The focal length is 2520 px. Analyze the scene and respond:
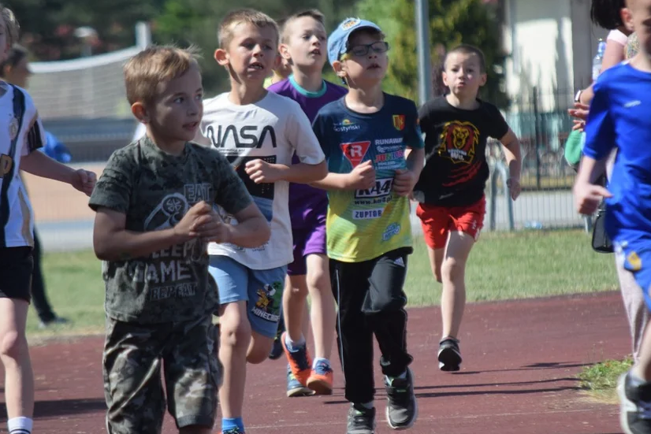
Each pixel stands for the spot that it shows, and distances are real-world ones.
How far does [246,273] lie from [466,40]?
6297 centimetres

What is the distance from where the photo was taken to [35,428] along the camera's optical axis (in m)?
14.2

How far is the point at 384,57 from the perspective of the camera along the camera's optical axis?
12.6 m

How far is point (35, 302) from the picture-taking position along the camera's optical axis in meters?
23.9

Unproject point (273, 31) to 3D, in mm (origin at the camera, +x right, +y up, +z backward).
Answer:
(-258, 916, -12395)

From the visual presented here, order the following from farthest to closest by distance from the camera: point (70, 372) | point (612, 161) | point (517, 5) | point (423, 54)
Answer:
point (517, 5) > point (423, 54) > point (70, 372) > point (612, 161)

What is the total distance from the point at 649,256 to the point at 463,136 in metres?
7.82

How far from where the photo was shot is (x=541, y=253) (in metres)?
29.4

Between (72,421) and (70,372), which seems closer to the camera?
(72,421)

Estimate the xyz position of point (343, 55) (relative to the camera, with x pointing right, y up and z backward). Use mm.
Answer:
(89, 812, -12663)

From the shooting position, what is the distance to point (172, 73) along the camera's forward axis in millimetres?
9405

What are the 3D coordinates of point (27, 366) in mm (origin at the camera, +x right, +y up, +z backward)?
(-1317, -661, -11094)

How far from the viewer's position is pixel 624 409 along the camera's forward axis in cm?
976

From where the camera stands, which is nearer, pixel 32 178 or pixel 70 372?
pixel 70 372

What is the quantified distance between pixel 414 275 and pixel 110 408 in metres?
19.0

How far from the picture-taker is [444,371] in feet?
52.8

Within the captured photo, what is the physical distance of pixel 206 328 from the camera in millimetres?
9236

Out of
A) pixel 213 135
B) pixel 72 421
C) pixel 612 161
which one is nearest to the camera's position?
pixel 612 161

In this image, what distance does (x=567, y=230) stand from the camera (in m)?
33.8

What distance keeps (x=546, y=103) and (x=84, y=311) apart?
40145mm

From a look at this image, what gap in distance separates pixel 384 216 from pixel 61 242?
100 feet

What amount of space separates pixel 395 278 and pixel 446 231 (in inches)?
195
